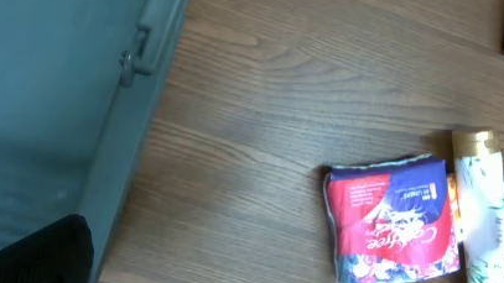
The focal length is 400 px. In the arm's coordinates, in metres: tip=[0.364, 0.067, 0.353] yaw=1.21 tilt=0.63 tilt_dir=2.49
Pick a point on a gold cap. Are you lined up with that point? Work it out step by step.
Gold cap: at (473, 142)
Where the gripper would land if lowered straight down: (227, 173)
Gap right in the image: about 0.263 m
Gap up in the image: about 0.035 m
Image right, in the arm's axes = (cos(yaw), sin(yaw)) = (cos(1.21), sin(1.21)) = (0.353, 0.936)
Image up, in the arm's axes = (-sin(yaw), cos(yaw)) = (-0.936, 0.353)
Move = gap right * image right + gap up * image up = 0.263 * (0.353, 0.936) + 0.035 * (-0.936, 0.353) = (0.060, 0.259) m
Goal = tip + move = (0.364, 0.067) + (0.060, 0.259) = (0.424, 0.326) m
Length of the move = sqrt(0.060^2 + 0.259^2) = 0.266 m
Lined up (within 0.02 m)? 0.266 >= 0.02, so no
